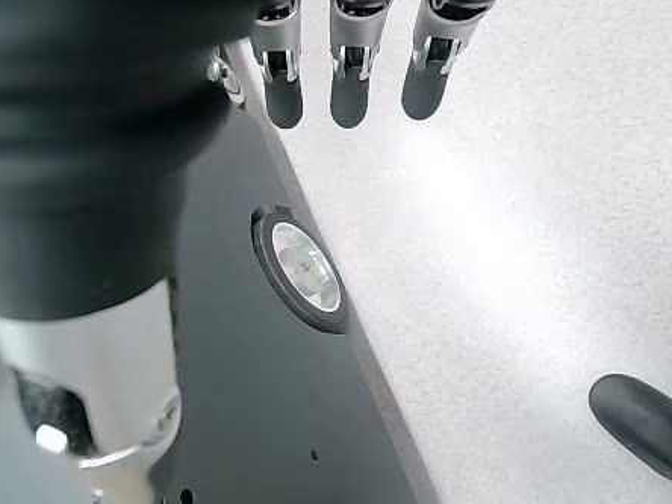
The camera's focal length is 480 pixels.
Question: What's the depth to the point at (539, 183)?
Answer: Estimated at 62.7 centimeters.

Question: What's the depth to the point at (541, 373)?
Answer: Estimated at 57.8 centimeters.

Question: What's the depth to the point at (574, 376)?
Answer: Estimated at 56.3 centimeters.

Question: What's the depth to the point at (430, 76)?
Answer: Estimated at 16.0 centimeters.

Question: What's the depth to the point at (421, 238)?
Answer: Estimated at 68.3 centimeters.

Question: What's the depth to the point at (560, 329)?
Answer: Estimated at 58.1 centimeters.

